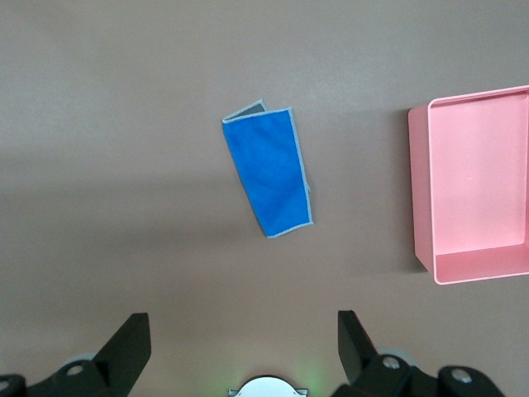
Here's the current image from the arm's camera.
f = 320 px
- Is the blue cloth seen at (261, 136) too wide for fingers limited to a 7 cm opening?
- yes
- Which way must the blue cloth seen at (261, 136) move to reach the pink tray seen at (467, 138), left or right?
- right
